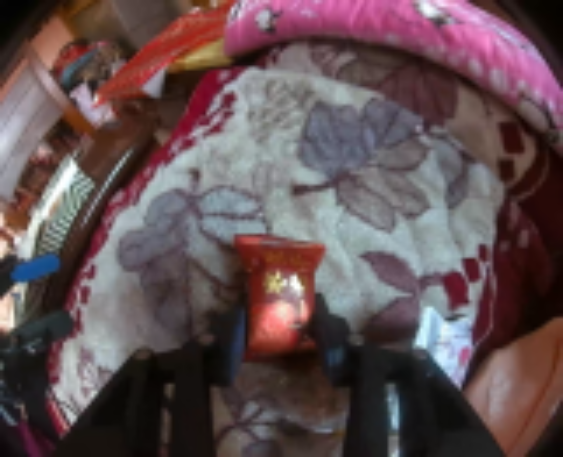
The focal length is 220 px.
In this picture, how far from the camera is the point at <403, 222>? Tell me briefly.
Around 140 mm.
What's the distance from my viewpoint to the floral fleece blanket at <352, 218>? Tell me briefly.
Depth: 143 mm.
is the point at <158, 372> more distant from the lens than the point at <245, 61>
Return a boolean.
False
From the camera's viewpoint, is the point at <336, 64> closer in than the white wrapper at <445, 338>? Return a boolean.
False
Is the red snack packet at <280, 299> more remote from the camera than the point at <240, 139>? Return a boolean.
False
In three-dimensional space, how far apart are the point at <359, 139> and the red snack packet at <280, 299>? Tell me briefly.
Close to 143 mm.
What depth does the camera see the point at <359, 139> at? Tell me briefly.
157 mm from the camera.
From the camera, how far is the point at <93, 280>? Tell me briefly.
168 mm from the camera.
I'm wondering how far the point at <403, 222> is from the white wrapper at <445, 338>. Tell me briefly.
~90 mm
